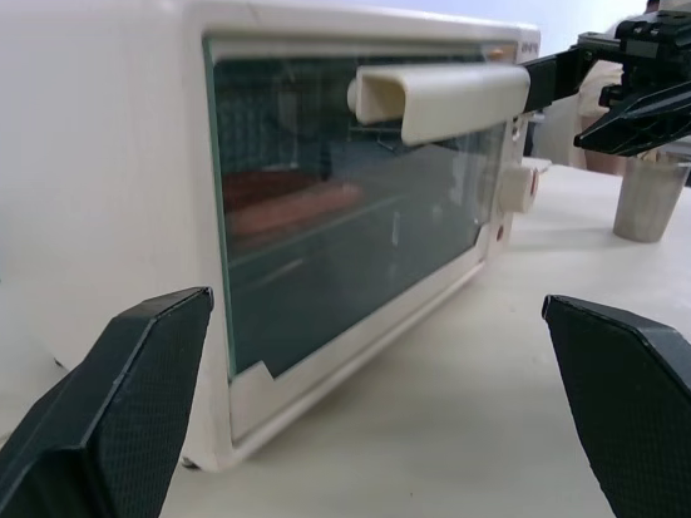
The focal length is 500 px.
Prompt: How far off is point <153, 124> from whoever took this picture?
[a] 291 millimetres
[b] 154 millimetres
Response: [b] 154 millimetres

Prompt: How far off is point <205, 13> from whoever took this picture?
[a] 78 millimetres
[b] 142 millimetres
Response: [b] 142 millimetres

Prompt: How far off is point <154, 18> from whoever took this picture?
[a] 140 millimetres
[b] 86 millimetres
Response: [a] 140 millimetres

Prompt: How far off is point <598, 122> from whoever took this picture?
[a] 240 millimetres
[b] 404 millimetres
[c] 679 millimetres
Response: [a] 240 millimetres

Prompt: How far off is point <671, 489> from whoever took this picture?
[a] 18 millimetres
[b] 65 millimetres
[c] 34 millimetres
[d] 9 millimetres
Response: [b] 65 millimetres

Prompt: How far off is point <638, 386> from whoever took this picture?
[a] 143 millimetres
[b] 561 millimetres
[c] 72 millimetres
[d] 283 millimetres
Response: [c] 72 millimetres

